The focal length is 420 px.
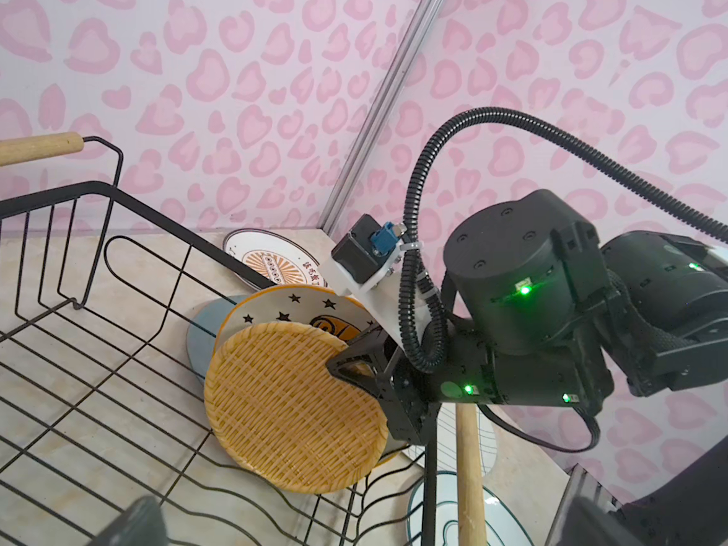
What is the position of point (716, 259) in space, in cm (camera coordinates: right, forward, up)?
(21.8, 25.9, 0.7)

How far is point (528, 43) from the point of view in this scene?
0.775 metres

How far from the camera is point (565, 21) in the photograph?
741 mm

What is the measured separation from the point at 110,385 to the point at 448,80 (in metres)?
0.783

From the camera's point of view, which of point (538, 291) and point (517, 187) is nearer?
point (538, 291)

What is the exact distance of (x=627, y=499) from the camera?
2.407 ft

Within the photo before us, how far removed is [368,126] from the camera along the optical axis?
95.2 cm

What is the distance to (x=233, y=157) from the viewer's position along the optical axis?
754 mm

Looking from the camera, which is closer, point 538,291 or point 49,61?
point 538,291

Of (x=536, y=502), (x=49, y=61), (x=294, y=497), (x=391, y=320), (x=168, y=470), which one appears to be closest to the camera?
(x=391, y=320)

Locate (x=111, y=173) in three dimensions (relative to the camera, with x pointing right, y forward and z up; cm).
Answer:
(-37.7, 61.8, 13.8)

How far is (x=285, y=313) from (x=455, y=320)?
0.186m

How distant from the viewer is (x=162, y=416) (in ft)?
1.457

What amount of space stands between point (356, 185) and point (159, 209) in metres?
0.463

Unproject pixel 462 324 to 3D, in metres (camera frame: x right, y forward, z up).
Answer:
(0.067, 0.284, -0.033)

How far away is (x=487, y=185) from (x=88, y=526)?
0.782m

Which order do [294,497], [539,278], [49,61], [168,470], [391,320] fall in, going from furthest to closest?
1. [49,61]
2. [294,497]
3. [168,470]
4. [391,320]
5. [539,278]

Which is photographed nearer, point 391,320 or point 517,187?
point 391,320

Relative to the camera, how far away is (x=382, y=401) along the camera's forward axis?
0.290 metres

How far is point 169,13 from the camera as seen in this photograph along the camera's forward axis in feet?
1.816

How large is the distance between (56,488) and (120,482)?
0.049 metres

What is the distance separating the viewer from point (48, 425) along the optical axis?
38.0 cm

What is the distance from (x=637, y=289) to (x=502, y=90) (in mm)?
666
